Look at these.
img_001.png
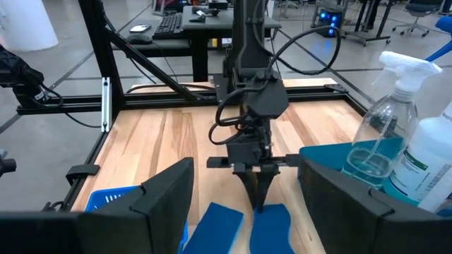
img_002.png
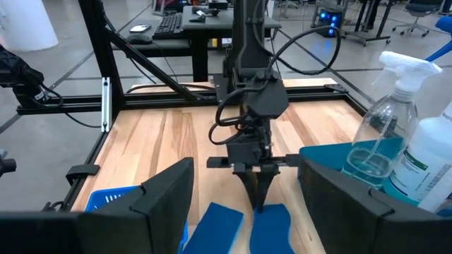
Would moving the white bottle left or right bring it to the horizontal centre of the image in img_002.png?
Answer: Left
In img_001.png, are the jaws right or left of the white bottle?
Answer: Left
